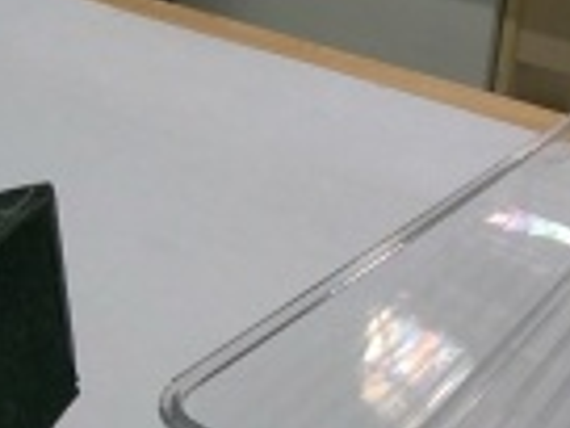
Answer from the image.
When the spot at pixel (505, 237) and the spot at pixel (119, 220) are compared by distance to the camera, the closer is the spot at pixel (505, 237).
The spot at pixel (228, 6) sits 193.5 centimetres from the camera.
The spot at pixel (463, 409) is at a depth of 26.8 centimetres.
